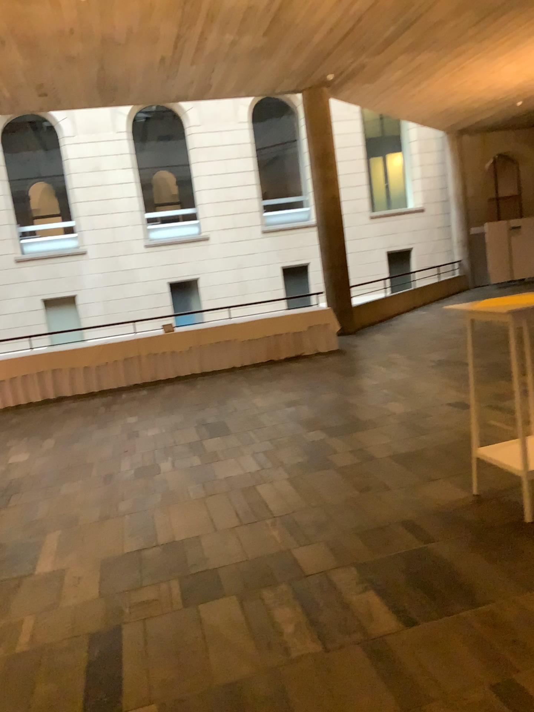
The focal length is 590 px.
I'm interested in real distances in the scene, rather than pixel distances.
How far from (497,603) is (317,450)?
236 cm

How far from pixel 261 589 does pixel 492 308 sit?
75.6 inches

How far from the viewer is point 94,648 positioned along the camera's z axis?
2594 mm

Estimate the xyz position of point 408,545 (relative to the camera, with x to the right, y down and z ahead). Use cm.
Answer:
(75, 103, 309)

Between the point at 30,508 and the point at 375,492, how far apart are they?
8.24 feet

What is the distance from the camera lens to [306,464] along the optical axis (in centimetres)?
450

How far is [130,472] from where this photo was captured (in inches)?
192

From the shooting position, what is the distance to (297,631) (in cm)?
251

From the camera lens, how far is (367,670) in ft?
7.27

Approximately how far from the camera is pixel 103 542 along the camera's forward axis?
3.63m

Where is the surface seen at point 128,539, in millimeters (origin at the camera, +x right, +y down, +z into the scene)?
(-845, 1173, 3621)

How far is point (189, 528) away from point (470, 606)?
1769 millimetres

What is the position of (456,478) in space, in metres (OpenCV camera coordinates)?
(1.24, 0.85, 3.84)

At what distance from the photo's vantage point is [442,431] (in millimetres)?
4738

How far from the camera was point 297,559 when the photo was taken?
10.2ft

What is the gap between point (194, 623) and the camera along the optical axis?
2664 mm
